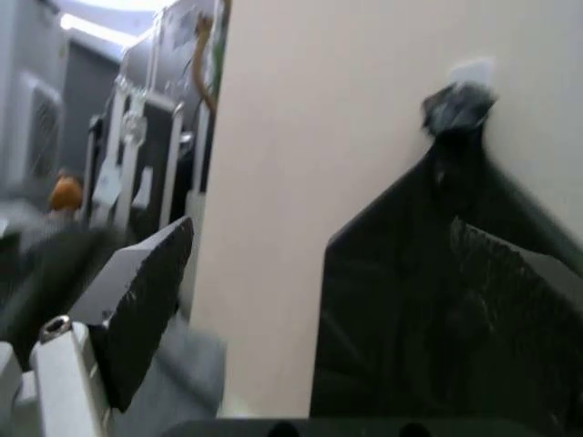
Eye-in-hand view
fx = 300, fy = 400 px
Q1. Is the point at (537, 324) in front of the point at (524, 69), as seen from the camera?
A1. yep

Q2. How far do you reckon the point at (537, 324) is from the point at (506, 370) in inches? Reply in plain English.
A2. Close to 10.6 in.

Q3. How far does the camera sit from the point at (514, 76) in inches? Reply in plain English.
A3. The camera is 13.1 in from the point at (514, 76).

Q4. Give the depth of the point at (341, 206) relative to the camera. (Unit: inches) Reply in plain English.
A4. Maybe 19.2 in.

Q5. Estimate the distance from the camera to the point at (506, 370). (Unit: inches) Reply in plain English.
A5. Around 11.3 in.

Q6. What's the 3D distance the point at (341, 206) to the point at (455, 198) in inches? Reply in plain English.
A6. Looks like 7.1 in.

